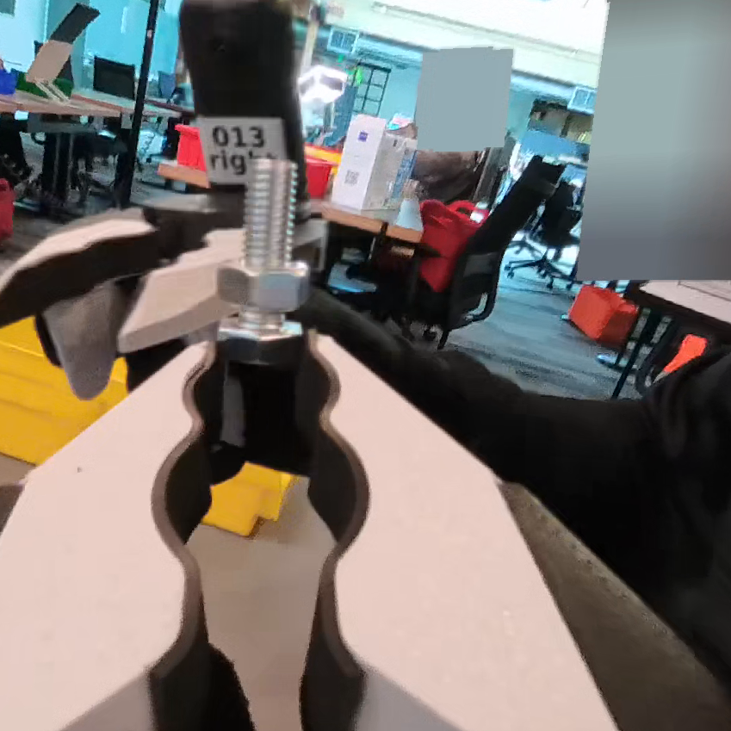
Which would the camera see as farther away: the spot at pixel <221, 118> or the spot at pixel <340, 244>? The spot at pixel <340, 244>.
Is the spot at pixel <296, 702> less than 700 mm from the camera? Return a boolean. True
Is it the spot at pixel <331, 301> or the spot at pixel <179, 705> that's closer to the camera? The spot at pixel <179, 705>.
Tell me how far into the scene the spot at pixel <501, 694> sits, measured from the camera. Around 68 mm.
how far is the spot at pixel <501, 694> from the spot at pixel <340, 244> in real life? Around 1995 mm.
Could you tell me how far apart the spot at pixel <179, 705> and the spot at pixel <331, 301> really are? Around 282 mm.
